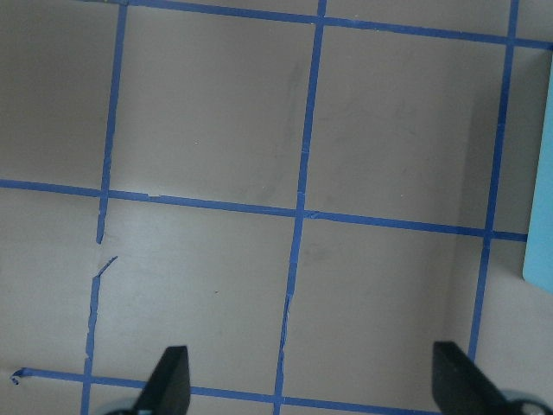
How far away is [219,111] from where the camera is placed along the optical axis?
0.50 metres

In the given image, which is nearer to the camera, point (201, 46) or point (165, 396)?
point (165, 396)

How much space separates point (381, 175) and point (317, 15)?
213 millimetres

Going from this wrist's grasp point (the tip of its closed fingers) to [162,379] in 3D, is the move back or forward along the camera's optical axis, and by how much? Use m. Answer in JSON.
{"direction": "back", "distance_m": 0.040}

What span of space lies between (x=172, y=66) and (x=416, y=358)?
1.572 ft

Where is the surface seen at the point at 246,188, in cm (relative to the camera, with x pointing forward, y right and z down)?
(50.1, -4.4, -2.0)

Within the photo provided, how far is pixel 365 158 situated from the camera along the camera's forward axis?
498mm

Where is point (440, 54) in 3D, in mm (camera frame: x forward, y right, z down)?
(492, 195, -185)

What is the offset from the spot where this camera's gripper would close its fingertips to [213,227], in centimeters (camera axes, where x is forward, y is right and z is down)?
(34.3, -9.6, -3.1)

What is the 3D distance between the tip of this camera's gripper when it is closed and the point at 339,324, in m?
0.36

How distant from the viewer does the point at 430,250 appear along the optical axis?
502 mm

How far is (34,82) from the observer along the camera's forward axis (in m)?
0.50

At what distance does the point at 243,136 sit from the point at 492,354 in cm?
41.9

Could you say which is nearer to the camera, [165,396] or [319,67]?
[165,396]

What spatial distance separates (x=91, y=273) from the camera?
507 millimetres

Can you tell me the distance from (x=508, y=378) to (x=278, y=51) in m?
0.51

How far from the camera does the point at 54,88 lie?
49.7 cm

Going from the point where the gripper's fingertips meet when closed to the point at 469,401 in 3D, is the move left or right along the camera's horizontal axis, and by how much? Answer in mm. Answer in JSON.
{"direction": "right", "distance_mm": 45}

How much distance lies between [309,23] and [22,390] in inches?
23.38

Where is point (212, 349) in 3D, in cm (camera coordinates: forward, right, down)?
(51.0, -8.8, 18.5)

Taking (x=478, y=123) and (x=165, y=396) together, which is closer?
(x=165, y=396)

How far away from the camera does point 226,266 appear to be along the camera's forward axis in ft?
1.66

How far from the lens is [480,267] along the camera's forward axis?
502 millimetres

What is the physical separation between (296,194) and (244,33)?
8.25 inches

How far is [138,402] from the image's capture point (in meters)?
0.11
